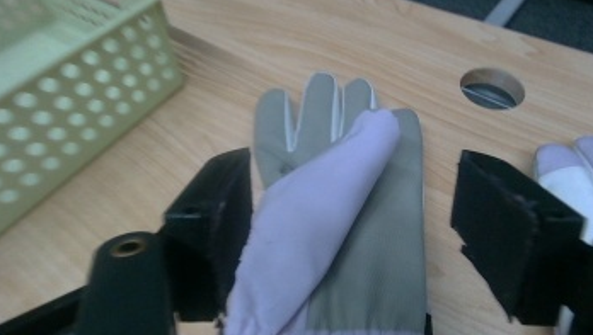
what depth is the grey-palmed glove at (343, 237) at
Round it.
The grey-palmed glove at (343, 237) sits about 0.19 m away.

Which object lies further away from the lens, pixel (130, 155) or pixel (266, 283)?
Farther: pixel (130, 155)

Distance of the grey-palmed glove at (343, 237) relative to pixel (181, 68)? Round it.
They're about 0.23 m apart.

Depth of pixel (380, 318) from the viewer? Round it.
It's 0.18 m away.

What is the Euclidean distance between pixel (380, 318) and pixel (198, 284)? Round it.
Estimated: 0.13 m.

What's nearer the camera in this picture, pixel (276, 281) or pixel (198, 284)?
Pixel (198, 284), I think.

Which is farther out, pixel (16, 128) or pixel (181, 68)?
I think pixel (181, 68).

Tell me the distance between pixel (16, 128) and pixel (130, 155). Round it.
They're about 0.07 m apart.

